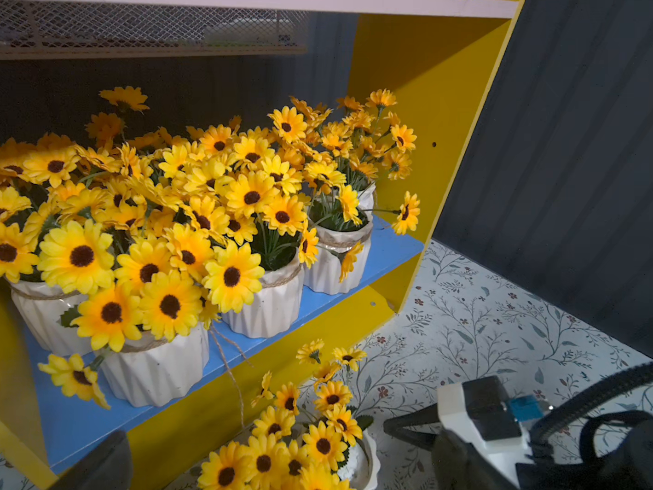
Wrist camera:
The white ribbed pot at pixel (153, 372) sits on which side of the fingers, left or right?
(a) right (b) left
b
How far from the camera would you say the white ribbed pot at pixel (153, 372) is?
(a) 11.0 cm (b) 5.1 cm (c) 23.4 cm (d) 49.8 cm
c
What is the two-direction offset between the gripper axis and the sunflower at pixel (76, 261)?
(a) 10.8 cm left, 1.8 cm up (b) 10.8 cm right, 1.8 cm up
a
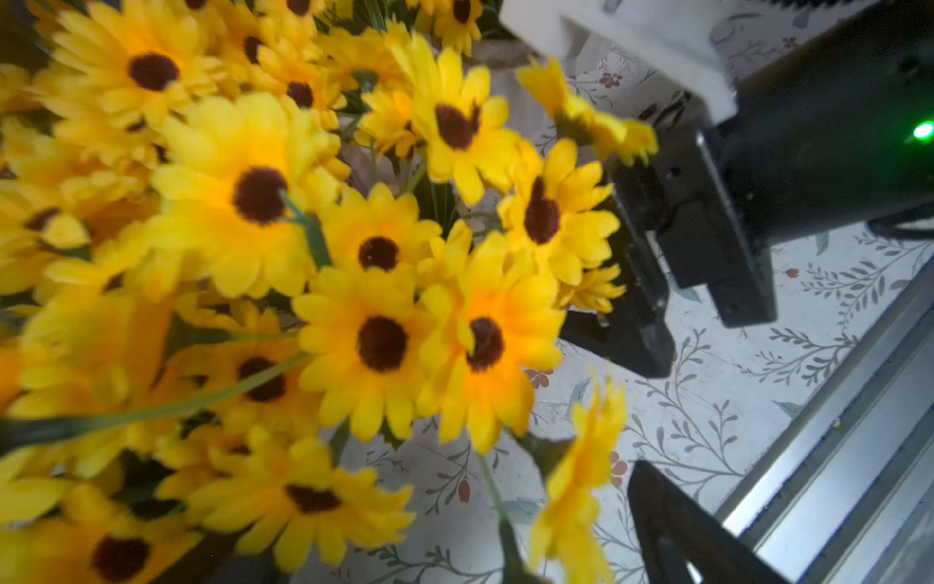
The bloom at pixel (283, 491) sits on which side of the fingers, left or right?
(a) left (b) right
a
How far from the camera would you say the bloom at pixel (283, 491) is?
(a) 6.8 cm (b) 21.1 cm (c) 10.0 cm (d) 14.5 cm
a
